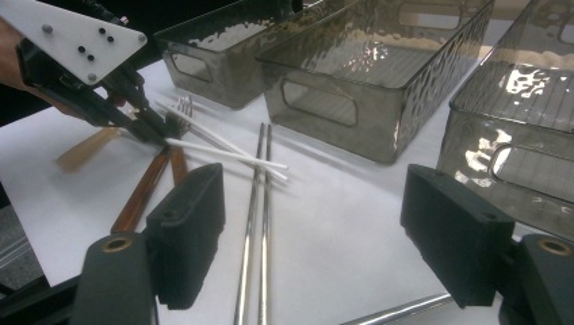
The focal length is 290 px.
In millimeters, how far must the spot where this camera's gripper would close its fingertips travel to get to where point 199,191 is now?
47

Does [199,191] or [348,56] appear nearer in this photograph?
[199,191]

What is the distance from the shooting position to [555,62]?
1.109 ft

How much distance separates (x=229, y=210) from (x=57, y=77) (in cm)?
17.8

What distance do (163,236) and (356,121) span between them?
0.211 m

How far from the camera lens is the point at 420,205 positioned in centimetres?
9.0

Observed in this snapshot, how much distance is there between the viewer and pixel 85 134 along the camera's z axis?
1.233ft

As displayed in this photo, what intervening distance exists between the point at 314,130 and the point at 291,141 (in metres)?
0.028

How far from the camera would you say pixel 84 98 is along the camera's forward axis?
25.7 cm

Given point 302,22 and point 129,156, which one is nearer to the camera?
point 129,156

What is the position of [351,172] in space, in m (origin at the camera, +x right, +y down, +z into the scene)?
(0.058, 0.008, 0.263)

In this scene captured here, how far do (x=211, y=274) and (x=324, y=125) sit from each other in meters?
0.162

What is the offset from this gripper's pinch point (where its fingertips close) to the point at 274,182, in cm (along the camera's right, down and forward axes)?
(-2.0, 0.8, 15.5)

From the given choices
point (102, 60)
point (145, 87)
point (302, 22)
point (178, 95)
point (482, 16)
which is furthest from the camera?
point (145, 87)

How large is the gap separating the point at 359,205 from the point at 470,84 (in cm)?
11.9

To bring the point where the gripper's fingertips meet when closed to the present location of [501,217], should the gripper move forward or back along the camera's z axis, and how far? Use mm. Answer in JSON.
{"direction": "back", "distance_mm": 46}

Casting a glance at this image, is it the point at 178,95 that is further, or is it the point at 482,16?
the point at 178,95

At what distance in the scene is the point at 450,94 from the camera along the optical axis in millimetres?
330

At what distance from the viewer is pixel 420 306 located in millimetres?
161

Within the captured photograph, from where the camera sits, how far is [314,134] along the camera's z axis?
0.298 meters

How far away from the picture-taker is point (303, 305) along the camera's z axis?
18.3cm

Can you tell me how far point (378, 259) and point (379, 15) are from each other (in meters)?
0.378

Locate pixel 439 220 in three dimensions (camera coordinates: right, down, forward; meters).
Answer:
(0.043, 0.016, 0.081)

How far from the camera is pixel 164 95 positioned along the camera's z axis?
430mm

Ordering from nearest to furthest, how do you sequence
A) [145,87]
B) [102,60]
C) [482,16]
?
[102,60] < [482,16] < [145,87]

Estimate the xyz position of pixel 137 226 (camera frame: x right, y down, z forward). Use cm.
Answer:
(-12.5, 5.3, 24.7)

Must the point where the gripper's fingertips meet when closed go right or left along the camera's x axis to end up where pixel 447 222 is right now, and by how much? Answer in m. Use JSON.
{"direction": "right", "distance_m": 0.034}
